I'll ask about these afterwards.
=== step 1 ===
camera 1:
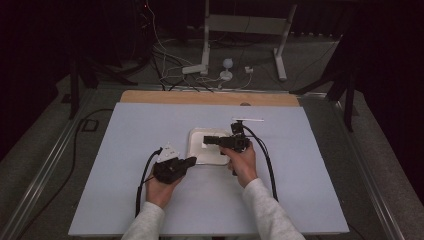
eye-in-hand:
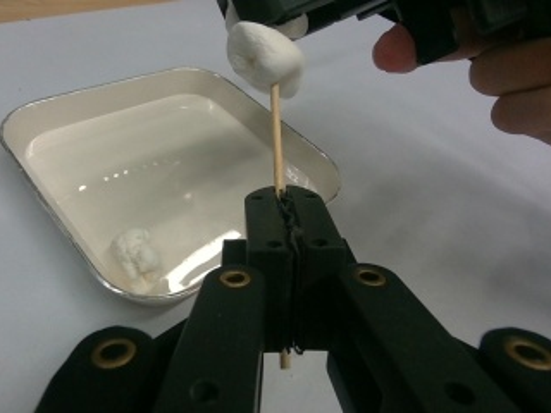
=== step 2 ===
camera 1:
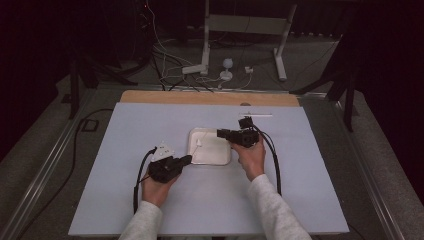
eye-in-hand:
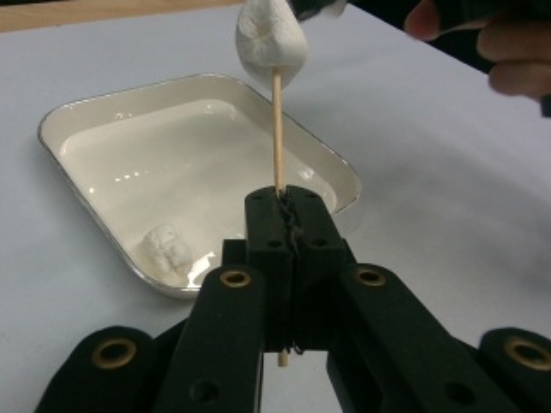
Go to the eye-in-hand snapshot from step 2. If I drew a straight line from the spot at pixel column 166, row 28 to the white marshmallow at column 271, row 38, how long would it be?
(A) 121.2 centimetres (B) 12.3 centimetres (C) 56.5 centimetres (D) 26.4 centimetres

(D) 26.4 centimetres

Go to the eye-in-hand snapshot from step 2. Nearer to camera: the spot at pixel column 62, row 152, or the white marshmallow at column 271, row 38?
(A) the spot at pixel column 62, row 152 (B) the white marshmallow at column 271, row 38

(B) the white marshmallow at column 271, row 38

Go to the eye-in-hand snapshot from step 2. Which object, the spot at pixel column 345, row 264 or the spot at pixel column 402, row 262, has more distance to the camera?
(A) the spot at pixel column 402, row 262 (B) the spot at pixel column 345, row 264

(A) the spot at pixel column 402, row 262

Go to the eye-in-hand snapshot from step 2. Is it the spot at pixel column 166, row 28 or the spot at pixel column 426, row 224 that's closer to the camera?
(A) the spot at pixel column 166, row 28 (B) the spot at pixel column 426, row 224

(B) the spot at pixel column 426, row 224

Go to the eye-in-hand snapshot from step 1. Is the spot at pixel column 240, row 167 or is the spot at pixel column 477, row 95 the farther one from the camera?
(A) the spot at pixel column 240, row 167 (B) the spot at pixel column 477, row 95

(B) the spot at pixel column 477, row 95

